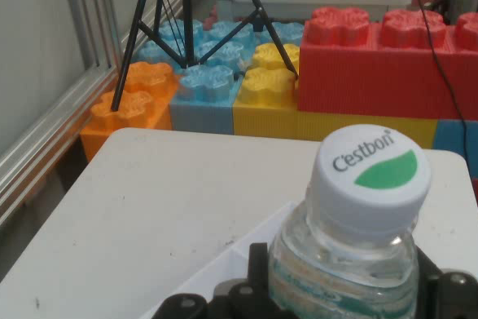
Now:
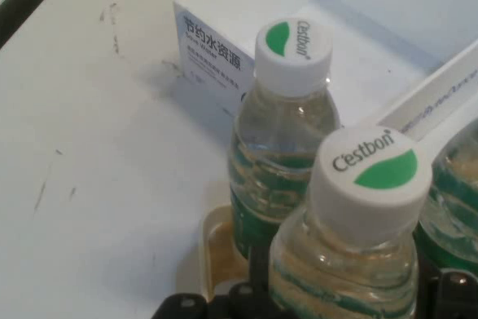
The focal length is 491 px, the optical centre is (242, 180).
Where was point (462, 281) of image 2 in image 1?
on the gripper
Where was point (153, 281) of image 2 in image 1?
out of view
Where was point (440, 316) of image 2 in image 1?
on the gripper
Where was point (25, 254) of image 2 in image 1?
out of view
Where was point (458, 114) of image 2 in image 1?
out of view
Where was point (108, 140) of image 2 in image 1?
out of view
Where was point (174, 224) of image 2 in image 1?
out of view
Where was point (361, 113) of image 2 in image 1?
out of view
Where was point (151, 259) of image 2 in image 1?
out of view
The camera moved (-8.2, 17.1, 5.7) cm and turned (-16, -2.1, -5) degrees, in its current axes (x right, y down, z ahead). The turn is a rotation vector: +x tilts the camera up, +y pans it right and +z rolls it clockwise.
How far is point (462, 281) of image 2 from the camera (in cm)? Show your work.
Same point in image 1: it moves with the camera, so can't triangulate
Depth by eye ≈ 14.0 cm
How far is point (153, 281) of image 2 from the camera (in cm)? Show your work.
Same point in image 1: out of view, so can't triangulate
Depth by eye ≈ 34.0 cm
